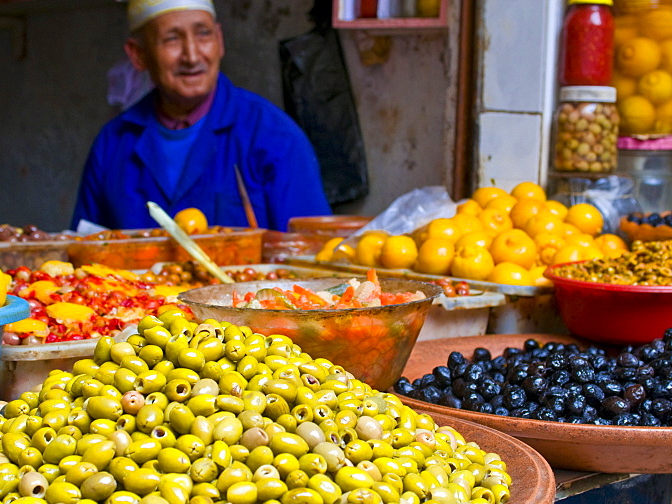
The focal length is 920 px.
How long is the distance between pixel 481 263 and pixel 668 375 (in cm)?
80

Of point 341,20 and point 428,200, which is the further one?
point 341,20

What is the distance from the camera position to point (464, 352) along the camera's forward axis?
2.02 meters

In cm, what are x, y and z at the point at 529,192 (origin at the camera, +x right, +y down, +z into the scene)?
(58, -18, 280)

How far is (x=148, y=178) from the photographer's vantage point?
4.28 meters

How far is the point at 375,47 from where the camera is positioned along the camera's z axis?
4305mm

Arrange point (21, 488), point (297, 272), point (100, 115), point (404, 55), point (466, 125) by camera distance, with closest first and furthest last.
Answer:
point (21, 488) → point (297, 272) → point (466, 125) → point (404, 55) → point (100, 115)

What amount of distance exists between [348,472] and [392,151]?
3.39 m

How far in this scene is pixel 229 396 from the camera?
1.11 metres

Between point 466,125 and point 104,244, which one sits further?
point 466,125

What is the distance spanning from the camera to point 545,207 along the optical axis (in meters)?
2.68

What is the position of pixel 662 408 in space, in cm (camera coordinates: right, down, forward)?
(53, 25, 150)

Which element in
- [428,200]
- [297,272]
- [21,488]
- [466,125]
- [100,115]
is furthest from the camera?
[100,115]

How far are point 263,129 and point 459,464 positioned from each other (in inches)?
125

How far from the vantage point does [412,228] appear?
2.69 m

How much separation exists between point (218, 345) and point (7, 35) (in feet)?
19.7

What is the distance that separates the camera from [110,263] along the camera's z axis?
243cm

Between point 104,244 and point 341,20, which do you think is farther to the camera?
point 341,20

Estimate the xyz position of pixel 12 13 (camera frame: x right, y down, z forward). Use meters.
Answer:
(-2.18, -1.60, 6.20)

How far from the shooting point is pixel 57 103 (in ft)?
20.0

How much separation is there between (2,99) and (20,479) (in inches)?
241

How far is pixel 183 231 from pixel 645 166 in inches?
66.0

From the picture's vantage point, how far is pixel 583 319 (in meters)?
2.21
